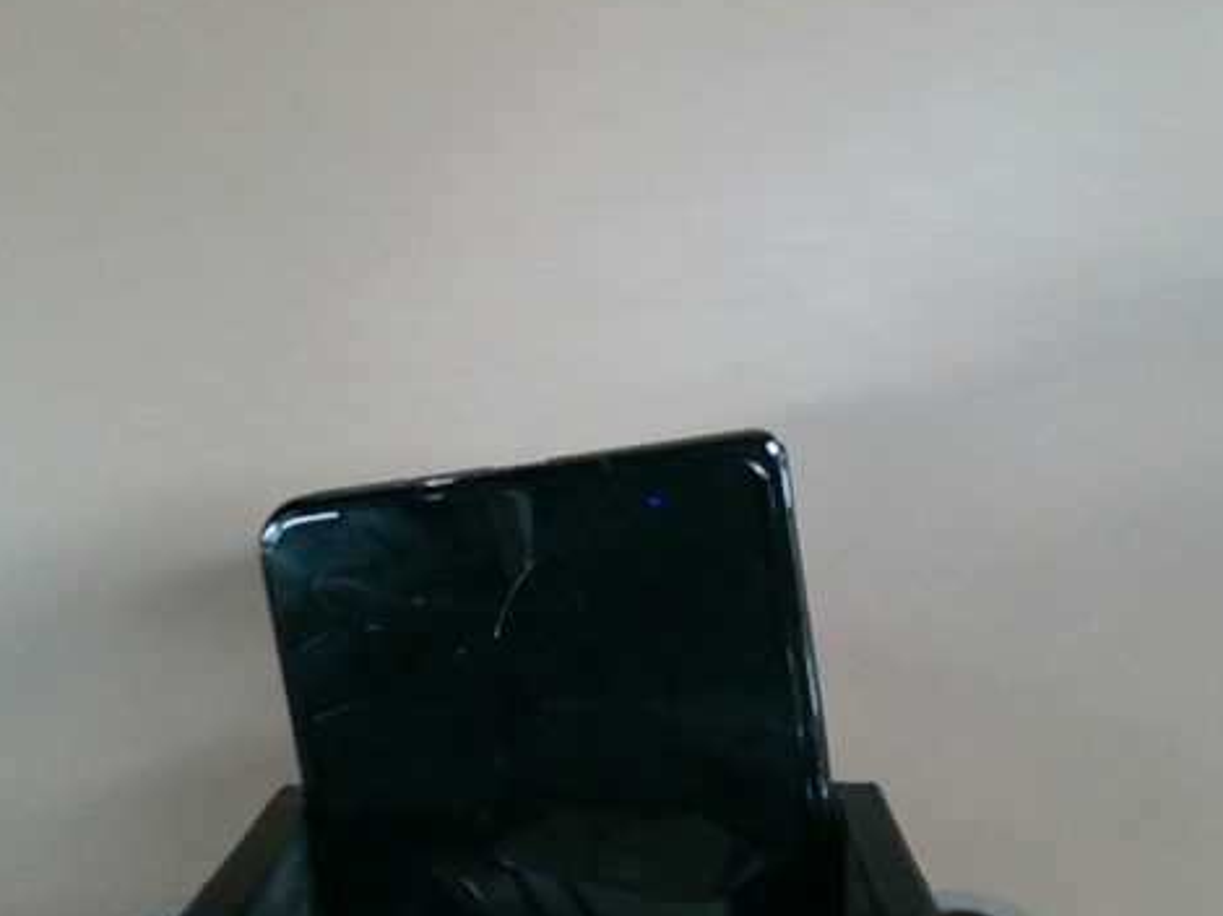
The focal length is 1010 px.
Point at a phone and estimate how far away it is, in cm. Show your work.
Position in the image: (550, 677)
Edges: (308, 804), (823, 731)
Span in pixels = √((823 - 308)² + (804 - 731)²) = 520 px
Physical span ≈ 7.1 cm
Distance from the camera = focal length · physical span / span in pixels = 1010 · 7.1 / 520 = 13.8 cm
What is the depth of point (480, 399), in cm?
24.2
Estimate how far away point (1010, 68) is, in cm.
25.9
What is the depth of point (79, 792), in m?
0.230
